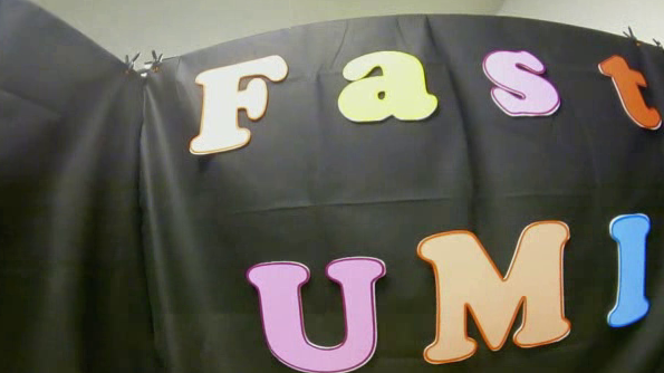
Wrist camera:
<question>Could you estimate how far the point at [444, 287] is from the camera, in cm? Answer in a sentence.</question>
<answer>The distance from the camera to the point at [444, 287] comes out to 70.2cm.</answer>
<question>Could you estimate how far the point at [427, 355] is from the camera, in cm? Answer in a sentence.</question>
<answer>The distance from the camera to the point at [427, 355] comes out to 66.1cm.</answer>
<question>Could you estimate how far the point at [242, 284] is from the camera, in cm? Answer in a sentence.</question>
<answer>The distance from the camera to the point at [242, 284] comes out to 77.2cm.</answer>
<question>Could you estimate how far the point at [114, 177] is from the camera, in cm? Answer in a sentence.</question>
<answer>The distance from the camera to the point at [114, 177] comes out to 77.8cm.</answer>
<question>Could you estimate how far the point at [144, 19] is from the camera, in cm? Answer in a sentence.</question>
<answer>The distance from the camera to the point at [144, 19] comes out to 109.9cm.</answer>
